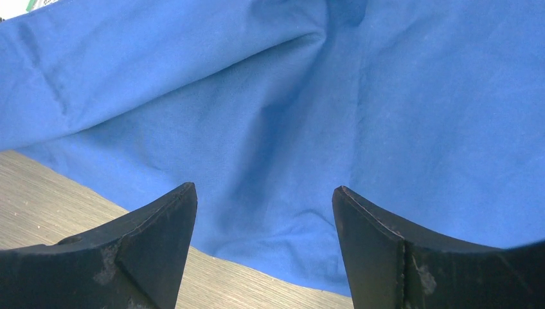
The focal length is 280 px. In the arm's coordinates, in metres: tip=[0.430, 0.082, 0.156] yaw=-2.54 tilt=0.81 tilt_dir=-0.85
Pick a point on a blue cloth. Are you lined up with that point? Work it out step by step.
Blue cloth: at (213, 67)
Where the gripper would land if lowered straight down: (282, 166)
Offset right in the picture ≈ -0.049 m
Offset up in the picture ≈ 0.083 m
Picture right, in the arm's axes = (cos(yaw), sin(yaw)) = (cos(-2.54), sin(-2.54)) = (-0.824, -0.566)
Picture up, in the arm's axes = (-sin(yaw), cos(yaw)) = (0.566, -0.824)
Move = offset right × picture right + offset up × picture up = -0.049 × (-0.824, -0.566) + 0.083 × (0.566, -0.824) = (0.087, -0.041) m
New position = tip + move = (0.430, 0.082) + (0.087, -0.041) = (0.517, 0.041) m
Distance to move = √(0.087² + (-0.041)²) = 0.096 m
Lined up (within 0.02 m)? 0.096 ≥ 0.02, so no
